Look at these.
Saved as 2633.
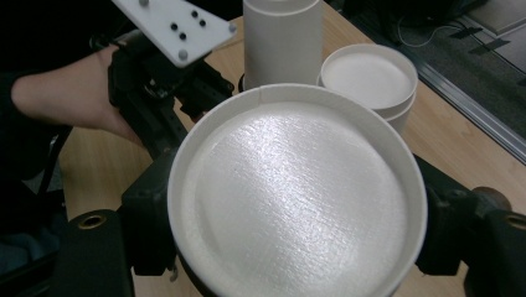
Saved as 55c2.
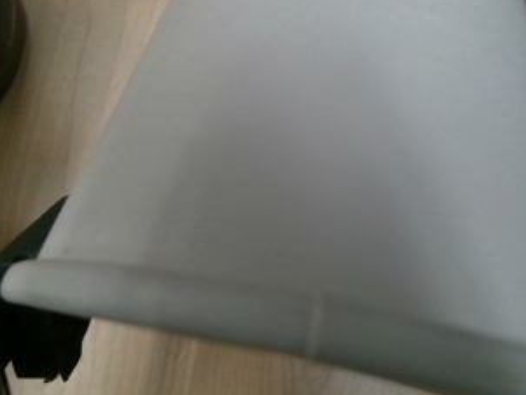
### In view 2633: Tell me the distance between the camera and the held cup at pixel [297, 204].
3.0 inches

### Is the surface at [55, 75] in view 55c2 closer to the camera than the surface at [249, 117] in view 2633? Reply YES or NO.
NO

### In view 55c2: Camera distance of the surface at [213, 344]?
6.0 inches

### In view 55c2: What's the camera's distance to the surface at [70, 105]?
6.3 inches

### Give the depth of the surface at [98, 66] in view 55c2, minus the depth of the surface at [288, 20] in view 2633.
-1.6 inches

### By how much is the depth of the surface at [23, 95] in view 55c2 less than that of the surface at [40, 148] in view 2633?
4.7 inches

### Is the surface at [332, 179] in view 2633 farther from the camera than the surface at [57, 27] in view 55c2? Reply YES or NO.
NO

